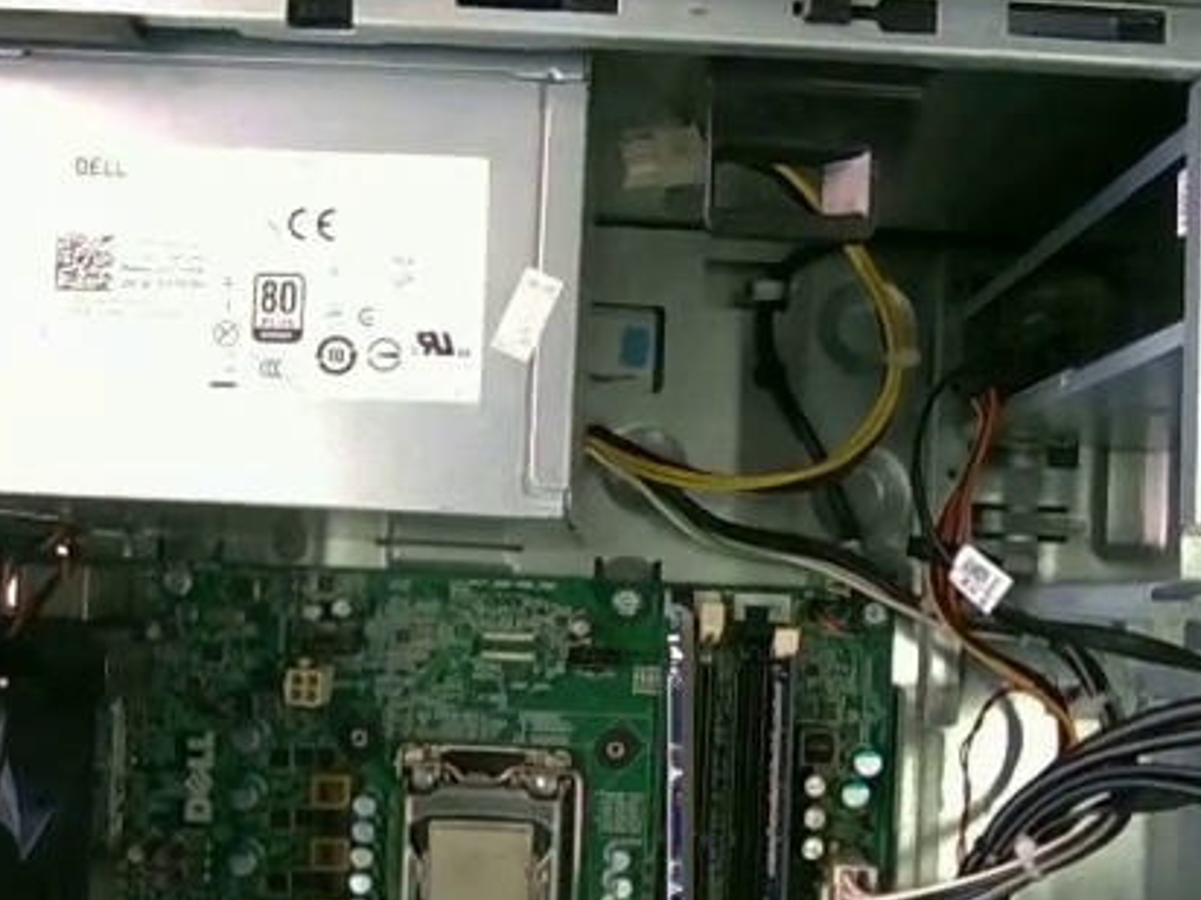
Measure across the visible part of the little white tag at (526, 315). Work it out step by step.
Real span ≈ 1.6 cm
Opposite edges: (508, 357), (546, 272)
Span in pixels = √((546 − 508)² + (357 − 272)²) = 93 px
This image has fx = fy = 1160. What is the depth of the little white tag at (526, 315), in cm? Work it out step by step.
Distance = focal length × real span / span in pixels = 1160 × 1.6 / 93 = 20.0 cm
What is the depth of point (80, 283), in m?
0.198
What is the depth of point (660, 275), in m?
0.351
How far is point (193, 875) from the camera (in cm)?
33.6
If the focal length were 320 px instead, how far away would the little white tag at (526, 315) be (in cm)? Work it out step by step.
Distance = focal length × real span / span in pixels = 320 × 1.6 / 93 = 5.5 cm
